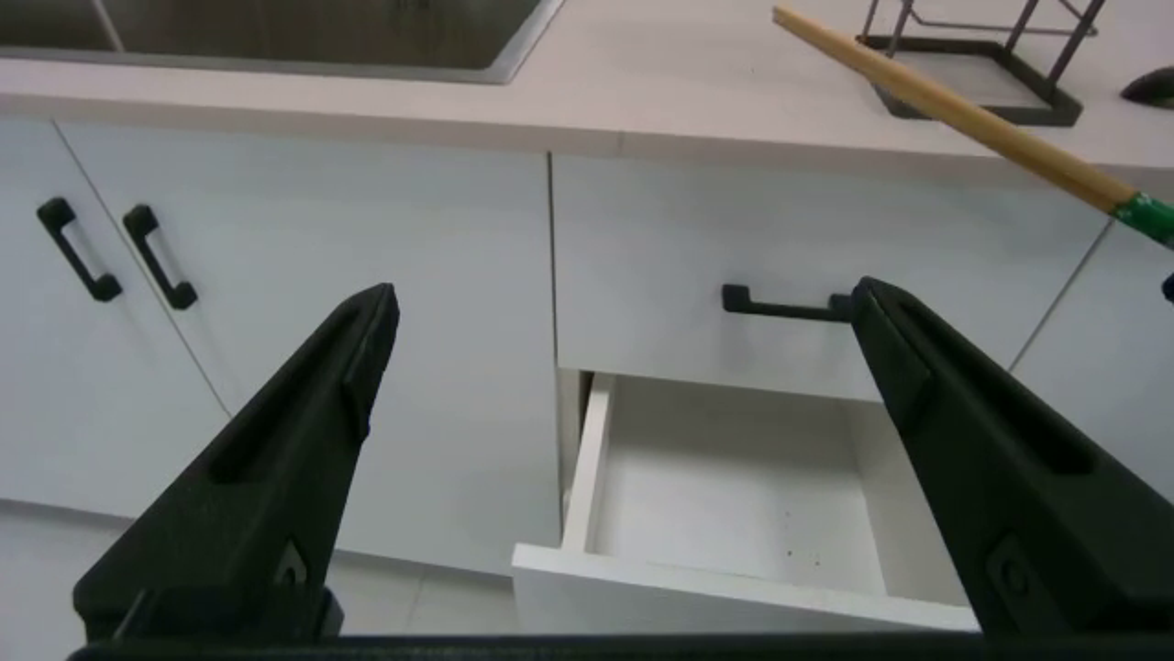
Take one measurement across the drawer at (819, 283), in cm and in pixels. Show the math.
Physical span ≈ 37.1 cm
Edge pixels: (556, 269), (1056, 296)
Apparent span = √((1056 - 556)² + (296 - 269)²) = 501 px
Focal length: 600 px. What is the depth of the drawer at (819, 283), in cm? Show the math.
Depth = focal length × physical span / apparent span = 600 × 37.1 / 501 = 44.4 cm
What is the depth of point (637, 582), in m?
0.41
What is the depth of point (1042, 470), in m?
0.08
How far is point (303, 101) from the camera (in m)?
0.41
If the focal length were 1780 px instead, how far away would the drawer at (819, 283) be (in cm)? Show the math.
Depth = focal length × physical span / apparent span = 1780 × 37.1 / 501 = 131.8 cm
